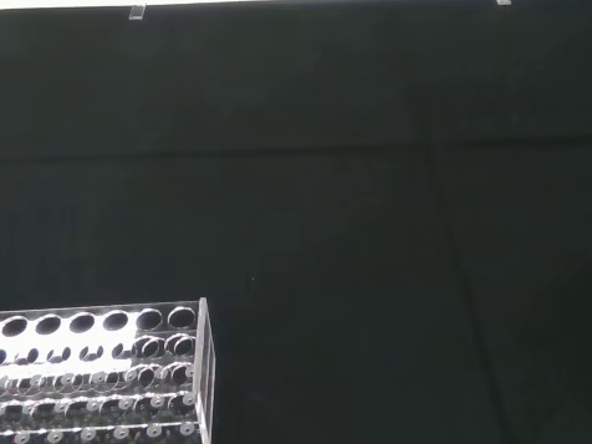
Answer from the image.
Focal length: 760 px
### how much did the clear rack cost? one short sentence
I can't tell its price from the photo.

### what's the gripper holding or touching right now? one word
Nothing

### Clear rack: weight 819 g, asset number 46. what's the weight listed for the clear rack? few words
819 g

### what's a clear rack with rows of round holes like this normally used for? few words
Holding tubes or vials upright

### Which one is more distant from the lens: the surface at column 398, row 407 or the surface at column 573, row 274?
the surface at column 573, row 274

